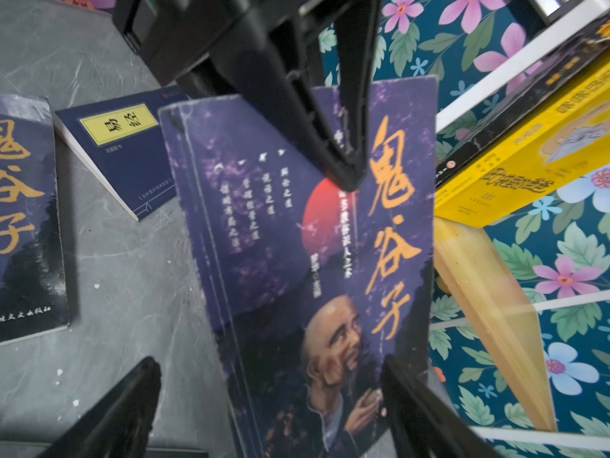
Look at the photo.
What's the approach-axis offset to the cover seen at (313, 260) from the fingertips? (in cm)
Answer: To be level with the cover seen at (313, 260), the gripper must still advance 3 centimetres.
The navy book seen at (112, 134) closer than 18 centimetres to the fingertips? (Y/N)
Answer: N.
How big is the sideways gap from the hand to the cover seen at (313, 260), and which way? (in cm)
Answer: The left/right gap between the gripper fingers and the cover seen at (313, 260) measures 2 centimetres to the right.
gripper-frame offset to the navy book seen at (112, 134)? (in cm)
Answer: The TCP reaches the navy book seen at (112, 134) after a tool-frame translation of 18 centimetres to the left, 4 centimetres up and 25 centimetres forward.
